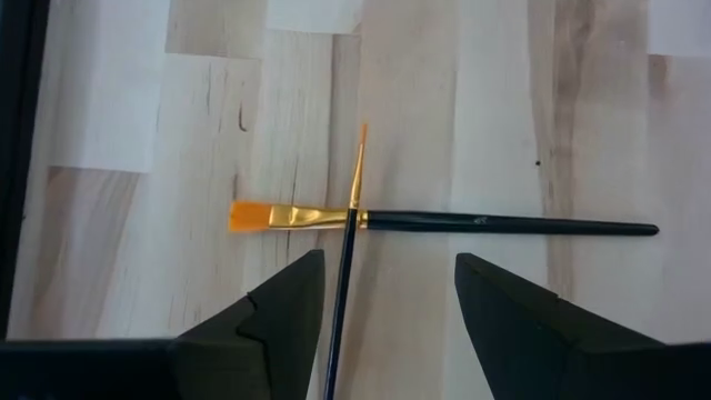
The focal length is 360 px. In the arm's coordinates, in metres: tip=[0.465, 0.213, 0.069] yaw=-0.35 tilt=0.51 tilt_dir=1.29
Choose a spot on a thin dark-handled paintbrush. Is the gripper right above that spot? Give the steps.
Thin dark-handled paintbrush: pixel (351, 215)
Going straight down, the gripper lands at: (387, 264)
Gap right in the image ≈ -0.015 m
Gap up in the image ≈ 0.020 m
Image right, in the arm's axes = (cos(yaw), sin(yaw)) = (cos(-0.35), sin(-0.35)) = (0.939, -0.343)
Image up, in the arm's axes = (-sin(yaw), cos(yaw)) = (0.343, 0.939)
Move = gap right × image right + gap up × image up = -0.015 × (0.939, -0.343) + 0.020 × (0.343, 0.939) = (-0.007, 0.024) m
Target = tip + move = (0.465, 0.213) + (-0.007, 0.024) = (0.458, 0.237) m
Distance to move = √((-0.007)² + 0.024²) = 0.025 m
Lined up (within 0.02 m)? 0.025 ≥ 0.02, so no
